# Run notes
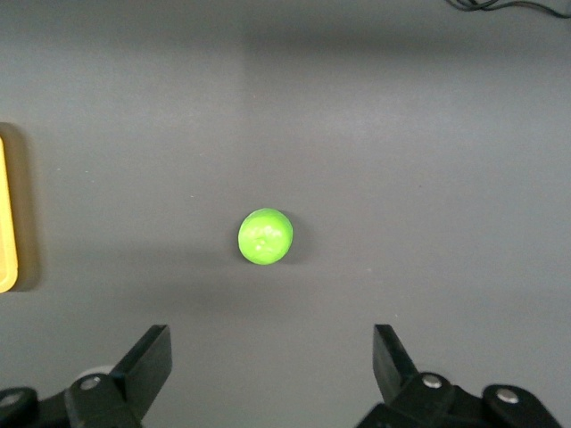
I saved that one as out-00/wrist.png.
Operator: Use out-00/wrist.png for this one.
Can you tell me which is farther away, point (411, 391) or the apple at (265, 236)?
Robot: The apple at (265, 236)
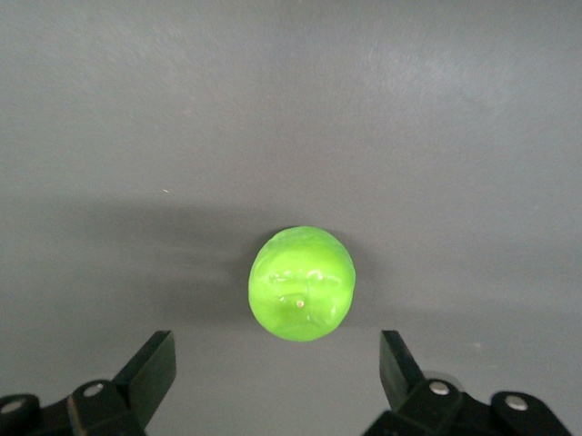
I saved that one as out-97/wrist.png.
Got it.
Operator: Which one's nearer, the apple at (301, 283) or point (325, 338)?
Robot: The apple at (301, 283)
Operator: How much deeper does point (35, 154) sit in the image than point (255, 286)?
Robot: 3.9 cm
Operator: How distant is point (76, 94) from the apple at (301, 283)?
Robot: 22.1 cm
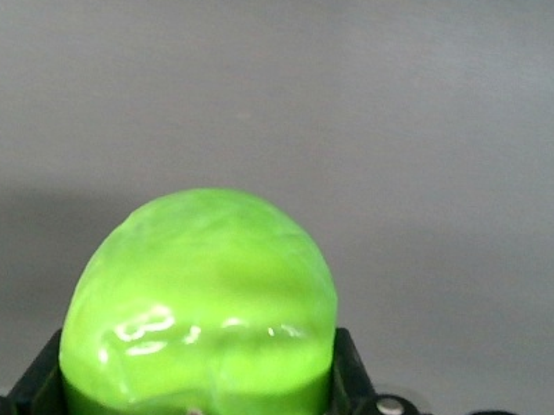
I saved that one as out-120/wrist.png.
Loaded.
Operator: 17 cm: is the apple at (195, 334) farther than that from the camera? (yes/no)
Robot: No
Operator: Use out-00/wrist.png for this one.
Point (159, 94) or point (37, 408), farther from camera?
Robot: Point (159, 94)
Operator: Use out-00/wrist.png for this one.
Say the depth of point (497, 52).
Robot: 47.2 cm
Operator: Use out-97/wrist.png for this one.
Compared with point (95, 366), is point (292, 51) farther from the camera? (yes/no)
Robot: No
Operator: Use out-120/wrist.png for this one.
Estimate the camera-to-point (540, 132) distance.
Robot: 36.5 cm
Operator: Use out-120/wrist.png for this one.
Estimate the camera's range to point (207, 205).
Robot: 16.0 cm
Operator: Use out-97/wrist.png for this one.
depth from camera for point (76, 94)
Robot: 26.5 cm
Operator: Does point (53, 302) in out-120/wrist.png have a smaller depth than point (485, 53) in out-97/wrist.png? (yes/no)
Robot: No
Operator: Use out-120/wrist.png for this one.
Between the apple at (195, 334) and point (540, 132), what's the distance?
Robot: 31.4 cm
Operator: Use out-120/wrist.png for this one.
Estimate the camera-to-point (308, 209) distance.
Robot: 36.6 cm
